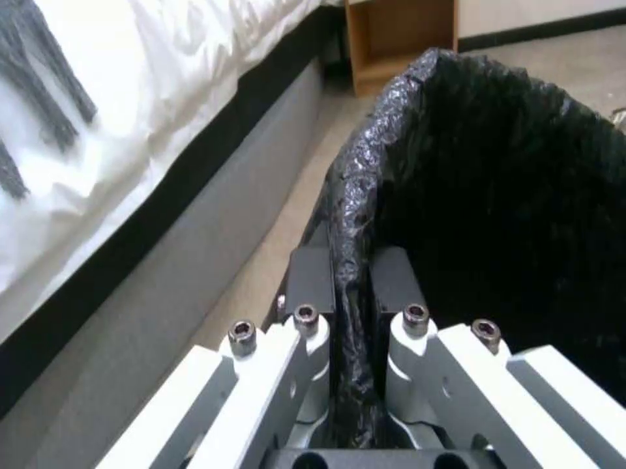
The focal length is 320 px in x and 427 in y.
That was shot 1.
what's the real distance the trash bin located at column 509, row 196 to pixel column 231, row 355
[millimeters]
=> 175
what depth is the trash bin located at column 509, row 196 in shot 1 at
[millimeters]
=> 188
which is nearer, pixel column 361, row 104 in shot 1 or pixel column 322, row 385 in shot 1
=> pixel column 322, row 385 in shot 1
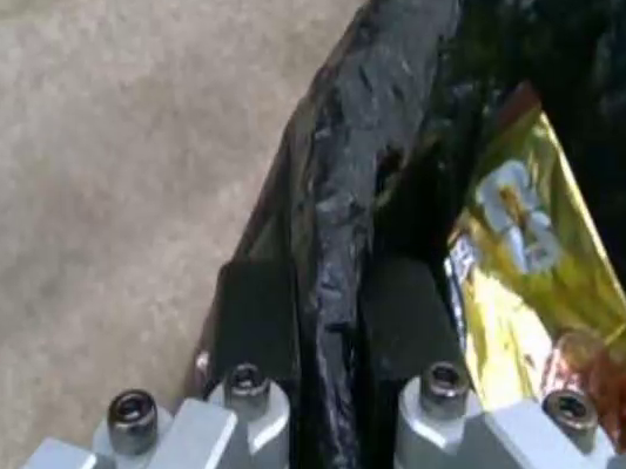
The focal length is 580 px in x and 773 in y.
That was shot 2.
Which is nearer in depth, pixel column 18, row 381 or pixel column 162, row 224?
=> pixel column 18, row 381
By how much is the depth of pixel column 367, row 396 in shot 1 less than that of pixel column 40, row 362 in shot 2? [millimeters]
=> 216
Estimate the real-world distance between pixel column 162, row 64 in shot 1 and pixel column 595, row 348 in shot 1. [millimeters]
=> 563
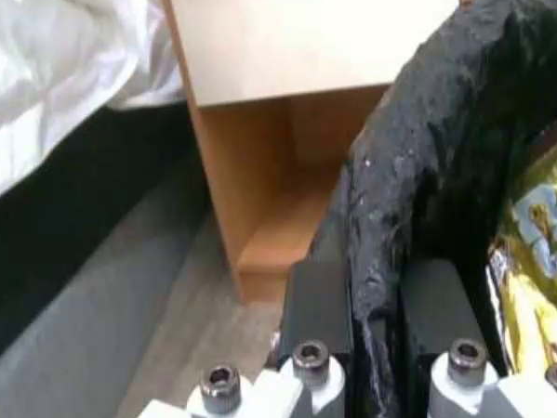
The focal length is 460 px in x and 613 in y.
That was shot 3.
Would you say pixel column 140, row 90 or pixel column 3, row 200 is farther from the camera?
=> pixel column 140, row 90
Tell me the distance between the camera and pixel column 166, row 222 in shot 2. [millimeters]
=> 385
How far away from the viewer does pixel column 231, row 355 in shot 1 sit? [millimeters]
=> 88
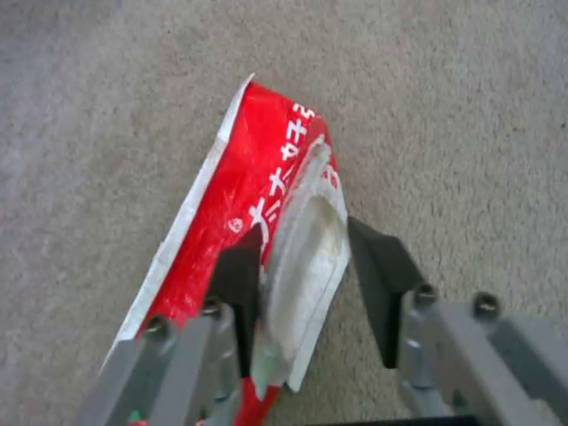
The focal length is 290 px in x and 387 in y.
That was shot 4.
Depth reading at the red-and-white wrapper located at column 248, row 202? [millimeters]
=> 173
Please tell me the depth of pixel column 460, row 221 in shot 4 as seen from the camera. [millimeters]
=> 181
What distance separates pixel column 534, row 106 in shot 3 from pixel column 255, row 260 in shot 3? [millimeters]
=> 632
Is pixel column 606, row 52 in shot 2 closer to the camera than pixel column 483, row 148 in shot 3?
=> Nope
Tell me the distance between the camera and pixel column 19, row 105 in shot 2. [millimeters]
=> 361
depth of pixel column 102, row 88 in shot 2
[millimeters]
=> 397
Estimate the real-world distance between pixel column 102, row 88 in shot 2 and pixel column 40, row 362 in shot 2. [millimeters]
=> 157
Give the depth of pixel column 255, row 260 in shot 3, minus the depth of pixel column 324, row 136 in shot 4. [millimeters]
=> 585
